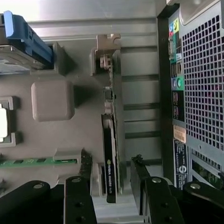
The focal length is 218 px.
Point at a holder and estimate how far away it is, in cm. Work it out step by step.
Pixel: (52, 99)
Edge pixels: (51, 79), (54, 121)
Apparent size = √((54 - 51)² + (121 - 79)²) = 42 px
Real size ≈ 3.0 cm
Distance from the camera = focal length × real size / apparent size = 218 × 3.0 / 42 = 15.6 cm
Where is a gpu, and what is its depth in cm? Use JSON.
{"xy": [110, 151], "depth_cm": 22.1}
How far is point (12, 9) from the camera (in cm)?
29.6
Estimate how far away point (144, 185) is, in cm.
10.4
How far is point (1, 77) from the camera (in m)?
0.287
